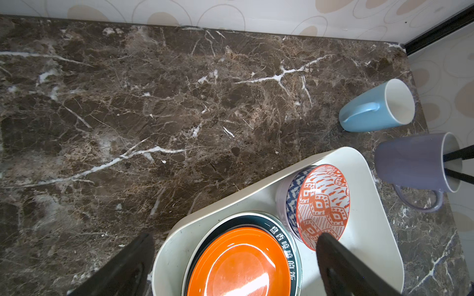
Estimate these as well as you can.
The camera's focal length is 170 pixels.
How far ahead of the fingertips, in the direction they point, is the lavender bowl at (281, 191)?
Answer: 0.138 meters
Must the jaws be moved left so they line up with the lavender bowl at (281, 191)?
Answer: no
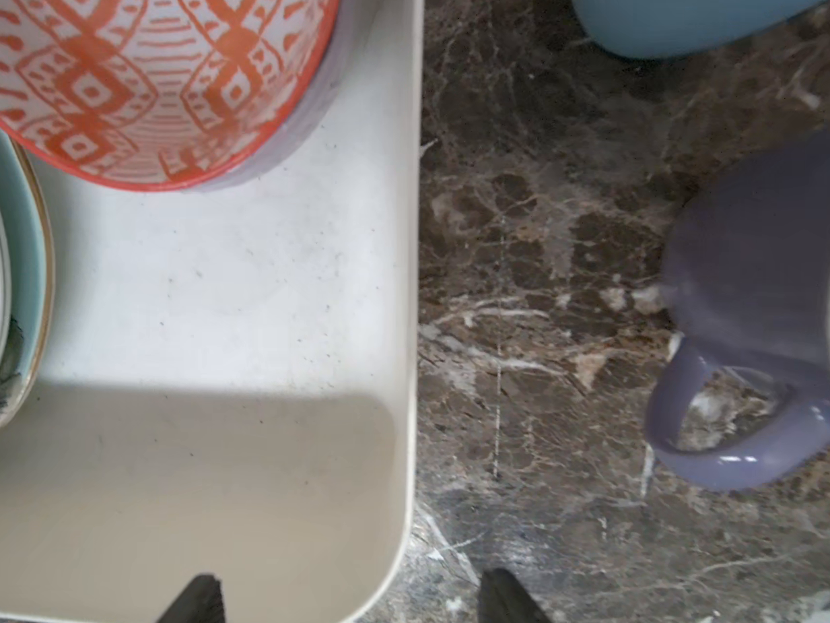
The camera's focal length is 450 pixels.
How far ahead of the fingertips, in the direction they point, is the lavender mug at (754, 273)?
Answer: 0.056 meters
Must the jaws be moved left so they line up with the red-patterned bowl at (125, 58)?
Answer: yes
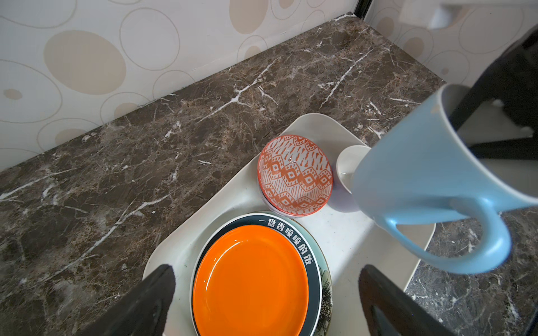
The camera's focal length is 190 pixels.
How far ahead of the fingertips, in the direction they point, is the orange plate at (250, 282)?
Answer: 0.105 meters
Must the jaws be moved left so they line up with the orange plate at (250, 282)?
Answer: yes
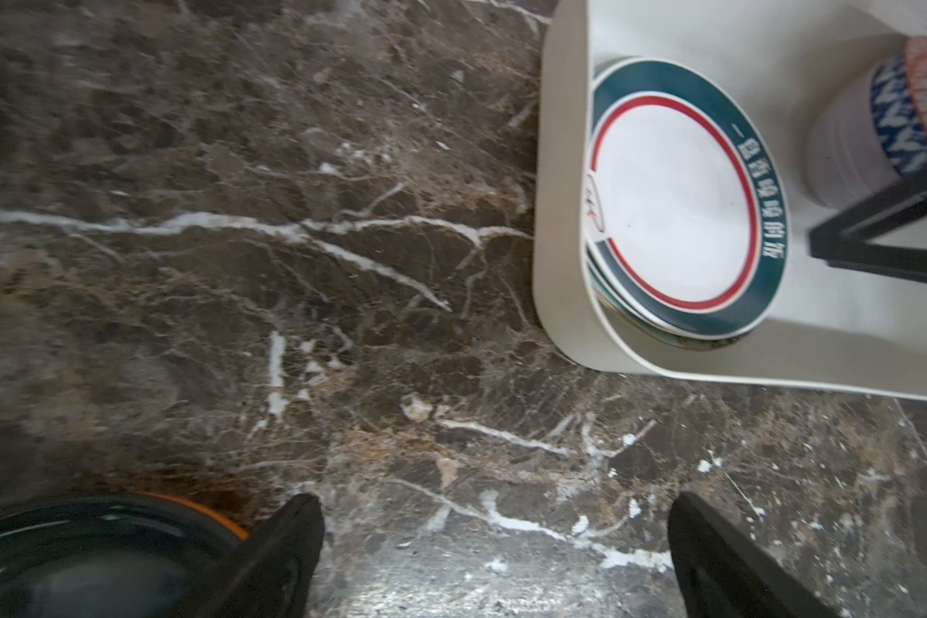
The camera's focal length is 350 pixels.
How far ahead of the fingertips, in the direction they point, is the red-patterned bowl at (894, 119)?
Answer: 0.207 meters
Must the jaws be moved left so they line up with the red-patterned bowl at (894, 119)?
Answer: no
